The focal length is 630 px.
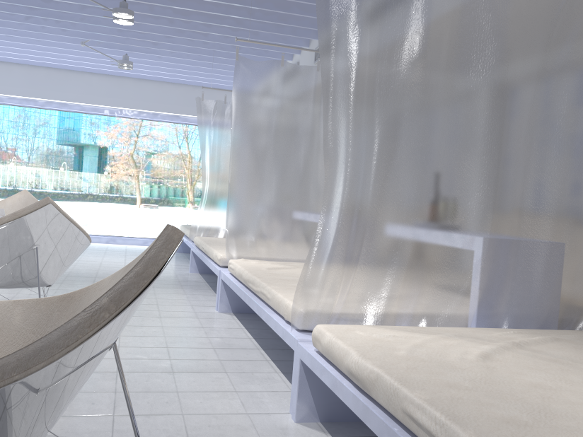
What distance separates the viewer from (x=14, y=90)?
880 centimetres

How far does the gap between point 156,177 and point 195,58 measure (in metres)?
3.83

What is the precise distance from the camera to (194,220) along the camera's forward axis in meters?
6.75

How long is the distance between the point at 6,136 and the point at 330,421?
961 cm

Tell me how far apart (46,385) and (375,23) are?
185 centimetres

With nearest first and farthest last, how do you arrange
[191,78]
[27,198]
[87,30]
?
[27,198] → [87,30] → [191,78]

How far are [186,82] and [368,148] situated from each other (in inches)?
288

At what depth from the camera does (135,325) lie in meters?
3.88

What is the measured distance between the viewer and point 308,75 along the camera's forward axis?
4679 millimetres

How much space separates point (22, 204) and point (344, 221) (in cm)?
407

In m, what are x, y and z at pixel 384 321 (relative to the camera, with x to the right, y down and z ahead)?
(0.37, 0.40, 2.46)

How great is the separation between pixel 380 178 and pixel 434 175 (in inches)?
9.0

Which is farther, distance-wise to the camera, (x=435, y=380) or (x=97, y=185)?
(x=97, y=185)

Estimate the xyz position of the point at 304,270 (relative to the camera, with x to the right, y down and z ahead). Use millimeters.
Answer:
(52, 205, 2477)

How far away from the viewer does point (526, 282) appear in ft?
8.85

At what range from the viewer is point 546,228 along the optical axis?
2.69 meters

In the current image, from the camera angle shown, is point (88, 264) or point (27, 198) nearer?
point (27, 198)

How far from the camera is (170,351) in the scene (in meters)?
3.30

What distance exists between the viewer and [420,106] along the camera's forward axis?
2493 millimetres

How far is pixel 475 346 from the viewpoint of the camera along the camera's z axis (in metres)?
2.02

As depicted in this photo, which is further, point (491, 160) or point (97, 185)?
point (97, 185)

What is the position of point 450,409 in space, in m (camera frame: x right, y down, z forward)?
(0.36, 0.43, 1.40)

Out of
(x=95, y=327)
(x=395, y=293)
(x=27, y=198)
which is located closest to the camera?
(x=95, y=327)
